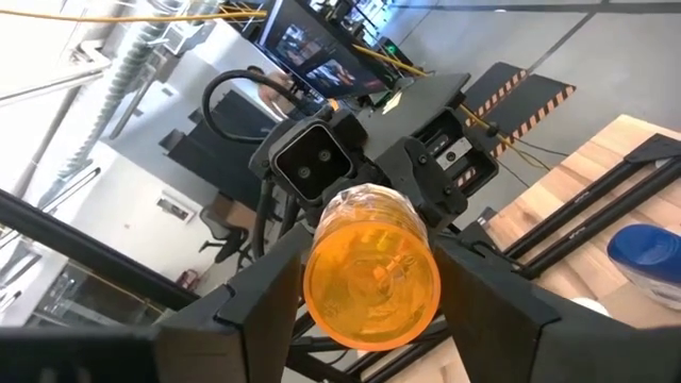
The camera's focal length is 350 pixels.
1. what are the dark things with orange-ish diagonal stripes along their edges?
they look like dark mats or covers on the floor with striped hazard edging.
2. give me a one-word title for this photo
gripper
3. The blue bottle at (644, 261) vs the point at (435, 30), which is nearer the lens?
the blue bottle at (644, 261)
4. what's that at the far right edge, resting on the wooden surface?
it's a container with a blue lid, partly cut off by the edge of the photo.
